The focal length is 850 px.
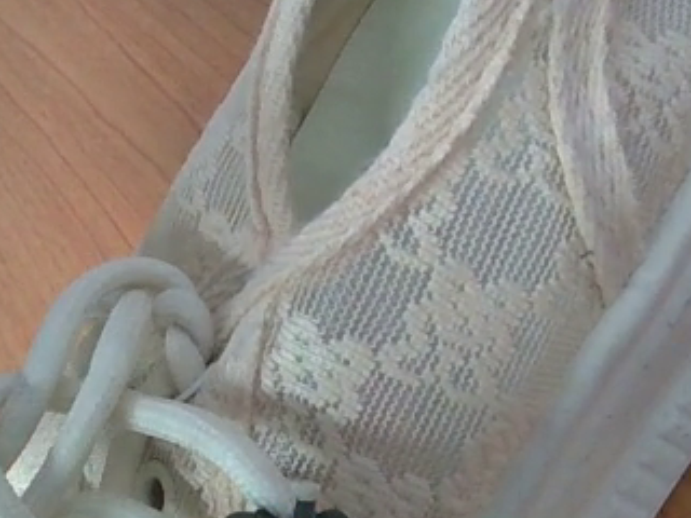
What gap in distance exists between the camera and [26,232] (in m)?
0.253

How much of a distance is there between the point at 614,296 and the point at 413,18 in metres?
0.050

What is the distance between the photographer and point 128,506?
0.108 m

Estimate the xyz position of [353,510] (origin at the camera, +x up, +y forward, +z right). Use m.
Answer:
(-0.030, 0.102, 0.001)

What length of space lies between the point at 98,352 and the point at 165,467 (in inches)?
0.71

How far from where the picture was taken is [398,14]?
0.128 metres

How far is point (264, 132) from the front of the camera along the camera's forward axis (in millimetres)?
123

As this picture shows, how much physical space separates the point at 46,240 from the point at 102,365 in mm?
152

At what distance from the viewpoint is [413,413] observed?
0.101 m

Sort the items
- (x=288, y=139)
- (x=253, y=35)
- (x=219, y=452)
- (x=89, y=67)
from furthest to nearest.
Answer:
(x=89, y=67), (x=253, y=35), (x=288, y=139), (x=219, y=452)

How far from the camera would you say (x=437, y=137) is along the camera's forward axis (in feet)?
0.316

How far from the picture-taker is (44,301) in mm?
237

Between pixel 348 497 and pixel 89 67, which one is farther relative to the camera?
pixel 89 67

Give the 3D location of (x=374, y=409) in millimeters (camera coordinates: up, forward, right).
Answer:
(-18, 100, 3)

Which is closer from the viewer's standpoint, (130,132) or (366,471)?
(366,471)

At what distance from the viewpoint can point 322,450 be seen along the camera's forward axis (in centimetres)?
10.1

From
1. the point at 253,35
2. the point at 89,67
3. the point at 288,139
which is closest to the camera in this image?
the point at 288,139

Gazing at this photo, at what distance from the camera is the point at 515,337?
10.1 cm

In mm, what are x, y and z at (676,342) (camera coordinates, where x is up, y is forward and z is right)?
(-11, 117, 44)

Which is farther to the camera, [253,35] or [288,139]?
[253,35]

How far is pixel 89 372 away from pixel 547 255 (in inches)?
2.32
